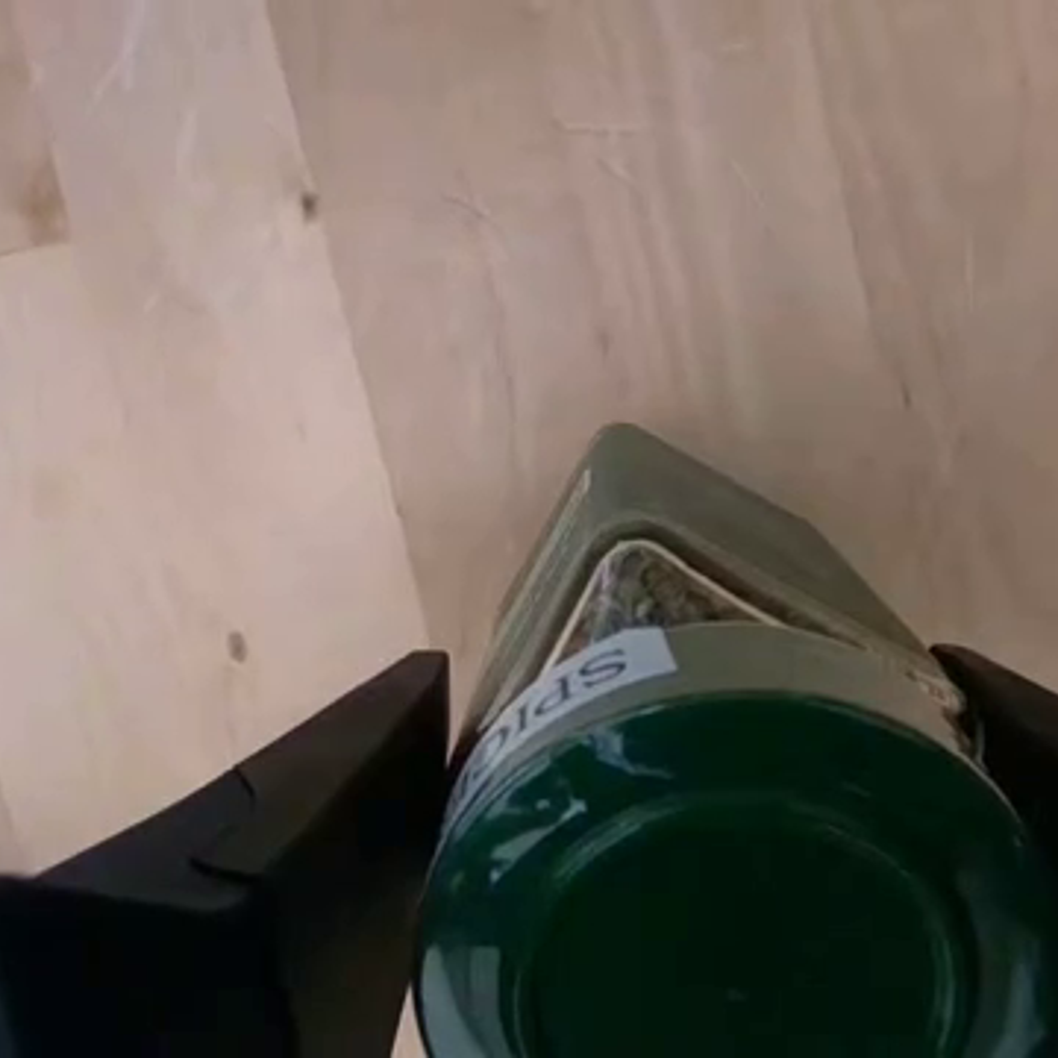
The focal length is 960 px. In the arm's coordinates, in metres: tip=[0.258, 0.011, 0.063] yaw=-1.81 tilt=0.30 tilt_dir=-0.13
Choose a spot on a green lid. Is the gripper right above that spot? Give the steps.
Green lid: pixel (727, 853)
Where the gripper would land: (689, 706)
Gap right in the image ≈ 0.000 m
Gap up in the image ≈ 0.001 m
Image right, in the arm's axes = (cos(yaw), sin(yaw)) = (cos(-1.81), sin(-1.81)) = (-0.237, -0.972)
Image up, in the arm's axes = (-sin(yaw), cos(yaw)) = (0.972, -0.237)
Move = gap right * image right + gap up * image up = 0.000 * (-0.237, -0.972) + 0.001 * (0.972, -0.237) = (0.001, 0.000) m
Goal = tip + move = (0.258, 0.011) + (0.001, 0.000) = (0.259, 0.011) m
Length of the move = sqrt(0.001^2 + 0.000^2) = 0.001 m
Lined up (within 0.02 m)? 0.001 < 0.02, so yes
